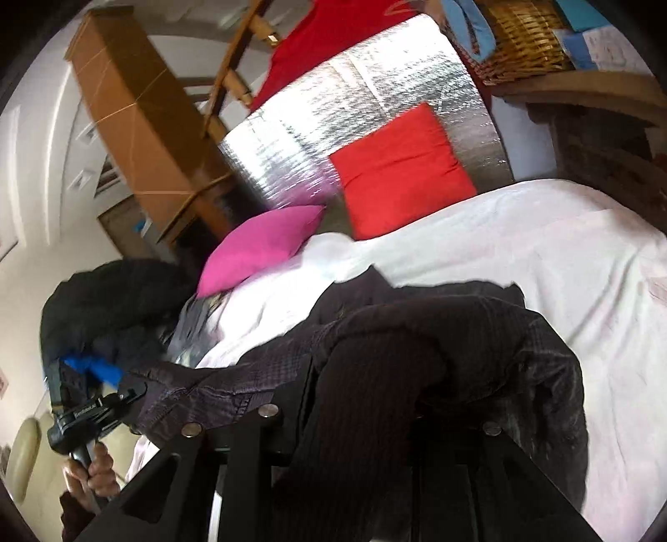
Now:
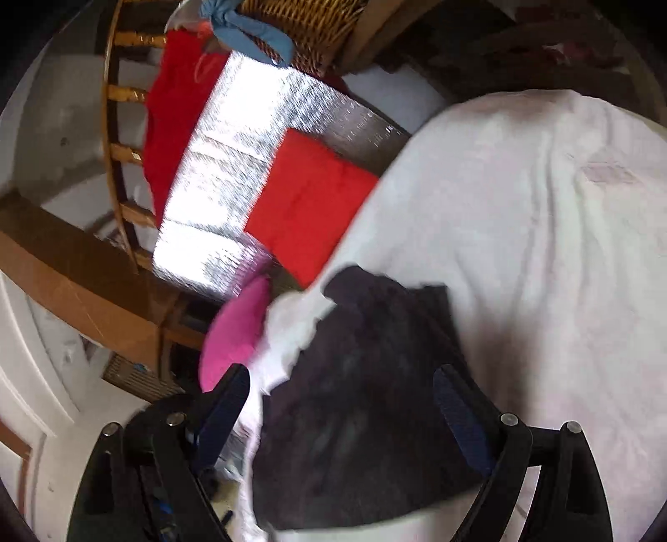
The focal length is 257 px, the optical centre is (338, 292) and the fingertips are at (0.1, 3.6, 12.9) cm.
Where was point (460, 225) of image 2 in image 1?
[547, 263]
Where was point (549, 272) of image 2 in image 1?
[606, 325]
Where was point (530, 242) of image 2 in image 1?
[598, 301]
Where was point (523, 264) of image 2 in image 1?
[589, 311]
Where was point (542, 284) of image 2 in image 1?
[599, 330]
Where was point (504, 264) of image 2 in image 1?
[575, 304]
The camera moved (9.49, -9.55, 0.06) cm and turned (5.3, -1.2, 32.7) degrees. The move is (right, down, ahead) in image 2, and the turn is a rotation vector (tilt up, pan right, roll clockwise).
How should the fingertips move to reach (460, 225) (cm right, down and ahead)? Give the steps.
Same point in image 1: (547, 263)
Lens distortion: too large to triangulate
Depth ≈ 27.8 cm
Right of the camera ≈ 14.9 cm
Down from the camera ≈ -8.1 cm
Offset = (right, down, depth) - fingertips = (14.9, -8.1, 27.8) - (0.1, 3.6, 12.9) = (14.8, -11.7, 14.9) cm
Between the fingers? no
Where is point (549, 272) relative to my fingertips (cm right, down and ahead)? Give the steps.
Same point in image 1: (606, 325)
Lens distortion: too large to triangulate
Depth ≈ 15.6 cm
Right of the camera ≈ 17.3 cm
Down from the camera ≈ -1.6 cm
Offset = (right, down, depth) - fingertips = (17.3, -1.6, 15.6) - (0.1, 3.6, 12.9) = (17.2, -5.2, 2.7) cm
Between the fingers? no
